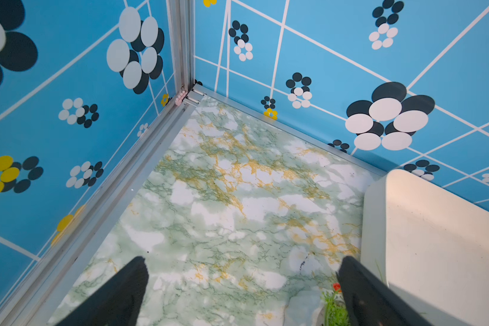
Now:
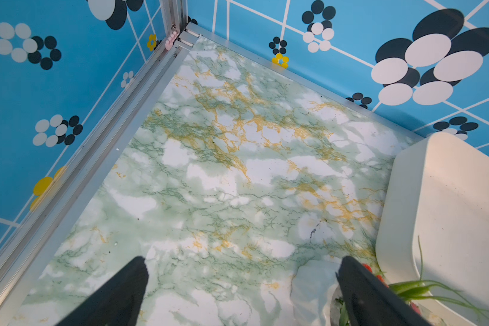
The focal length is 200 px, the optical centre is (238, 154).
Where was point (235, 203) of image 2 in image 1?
[232, 237]
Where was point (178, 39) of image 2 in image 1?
[186, 97]
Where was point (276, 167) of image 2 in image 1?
[269, 205]
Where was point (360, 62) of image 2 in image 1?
[335, 116]
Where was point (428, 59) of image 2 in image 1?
[387, 115]
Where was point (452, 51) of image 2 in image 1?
[403, 110]
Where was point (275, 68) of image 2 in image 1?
[267, 119]
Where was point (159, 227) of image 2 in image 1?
[165, 259]
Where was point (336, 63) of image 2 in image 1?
[316, 117]
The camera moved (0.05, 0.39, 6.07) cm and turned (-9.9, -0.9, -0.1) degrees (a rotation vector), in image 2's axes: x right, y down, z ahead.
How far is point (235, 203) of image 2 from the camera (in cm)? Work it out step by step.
Same point in image 1: (232, 237)
Lens distortion: small, but non-square pixels can throw off triangulation
Estimated depth ≈ 31.0 cm
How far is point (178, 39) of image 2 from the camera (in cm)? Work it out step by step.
Same point in image 1: (186, 97)
Lens distortion: small, but non-square pixels can throw off triangulation
Estimated depth ≈ 41.4 cm
